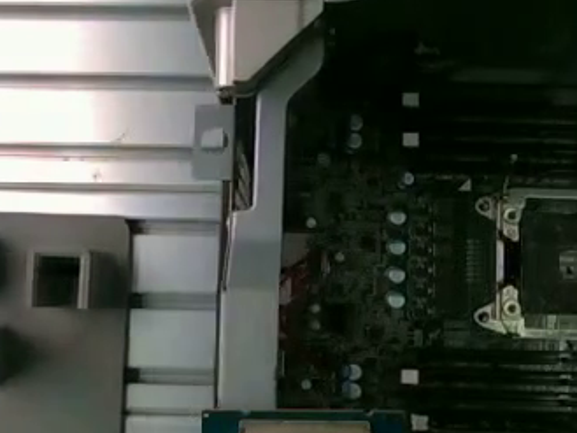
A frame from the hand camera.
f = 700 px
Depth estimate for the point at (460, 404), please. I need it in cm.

around 34.5 centimetres

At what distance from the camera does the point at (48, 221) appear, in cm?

around 36.7 centimetres

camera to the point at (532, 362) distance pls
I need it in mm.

around 348 millimetres

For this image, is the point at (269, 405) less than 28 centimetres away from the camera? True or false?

true

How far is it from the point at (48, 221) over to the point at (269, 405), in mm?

around 216 millimetres

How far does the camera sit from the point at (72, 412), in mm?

around 357 millimetres

